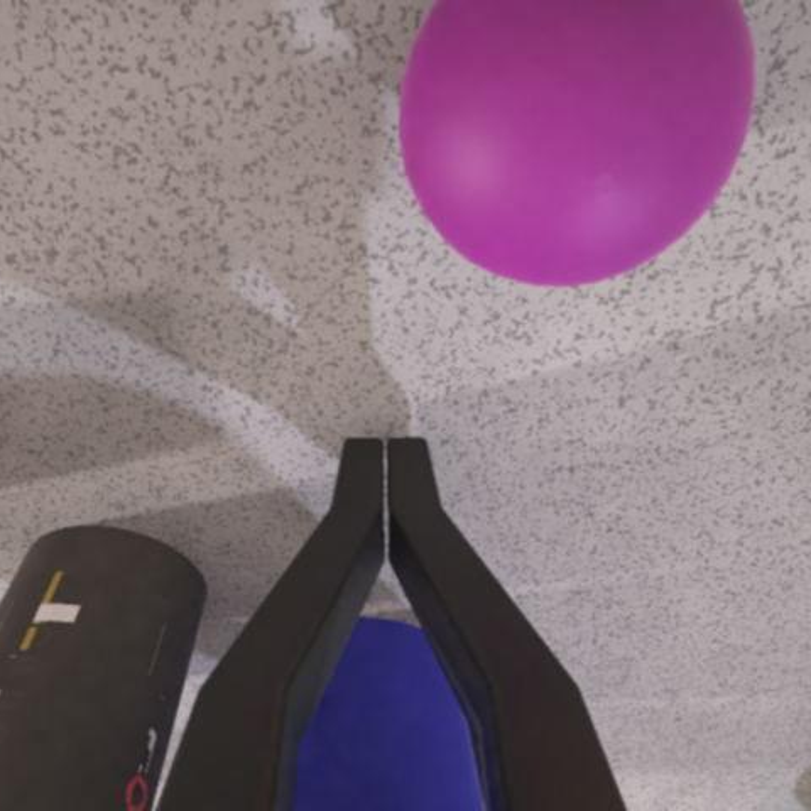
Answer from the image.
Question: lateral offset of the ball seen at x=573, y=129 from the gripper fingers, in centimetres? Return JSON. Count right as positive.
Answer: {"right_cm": 1.8}

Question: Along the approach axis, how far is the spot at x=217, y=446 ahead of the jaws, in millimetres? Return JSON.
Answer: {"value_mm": 8}

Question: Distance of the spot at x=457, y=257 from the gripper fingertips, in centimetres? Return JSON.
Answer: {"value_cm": 5.2}

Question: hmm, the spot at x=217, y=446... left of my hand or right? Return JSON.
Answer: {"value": "left"}

